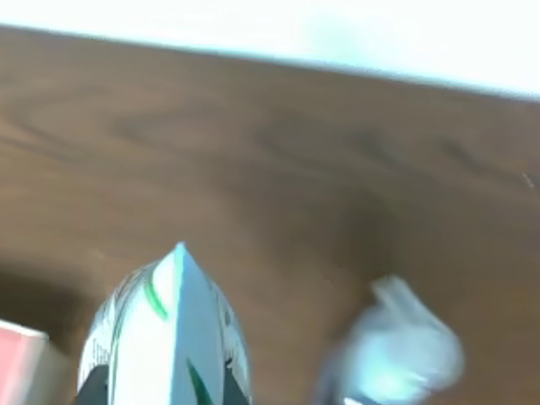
From the lens, point column 303, row 282 is about 490 mm away.
The scene depth at point column 414, row 231 is 527 mm.
The range from the camera to point column 403, row 206 is 536 mm.
Comparing how far point column 403, row 110 and point column 301, row 294 are from the camera, the farther is point column 403, row 110.
The camera is separated from point column 53, row 14 by 524 mm.
